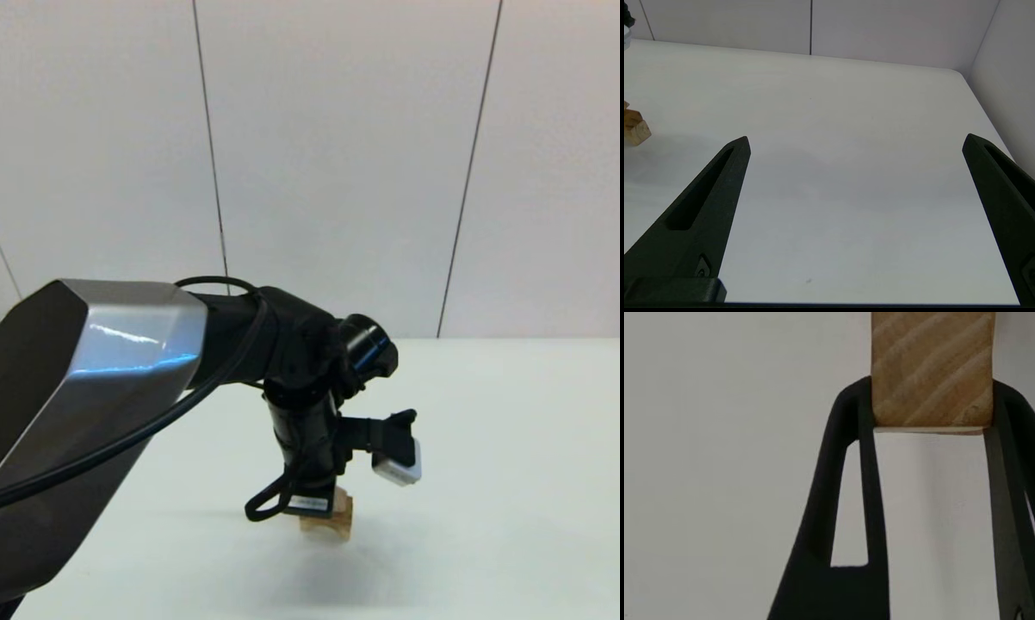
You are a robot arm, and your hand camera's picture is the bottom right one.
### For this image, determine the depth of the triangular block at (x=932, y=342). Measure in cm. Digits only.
10.1

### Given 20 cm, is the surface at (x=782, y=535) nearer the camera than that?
Nope.

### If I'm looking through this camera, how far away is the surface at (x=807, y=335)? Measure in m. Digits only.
0.187

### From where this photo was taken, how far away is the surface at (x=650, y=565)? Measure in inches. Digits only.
12.3

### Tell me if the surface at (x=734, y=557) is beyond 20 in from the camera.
Nope.

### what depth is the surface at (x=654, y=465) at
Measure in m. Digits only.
0.255

